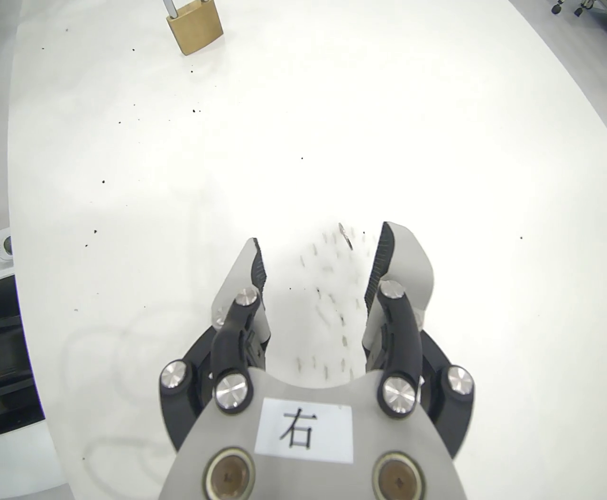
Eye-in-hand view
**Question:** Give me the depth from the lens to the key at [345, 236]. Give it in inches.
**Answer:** 6.5 inches

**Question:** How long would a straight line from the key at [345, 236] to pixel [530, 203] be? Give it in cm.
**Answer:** 15.6 centimetres

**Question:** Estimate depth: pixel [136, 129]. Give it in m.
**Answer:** 0.181 metres

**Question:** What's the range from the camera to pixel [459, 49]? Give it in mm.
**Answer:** 217 millimetres

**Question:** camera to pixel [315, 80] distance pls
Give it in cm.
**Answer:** 19.8 centimetres

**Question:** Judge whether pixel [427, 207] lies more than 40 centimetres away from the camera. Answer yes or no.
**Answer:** no

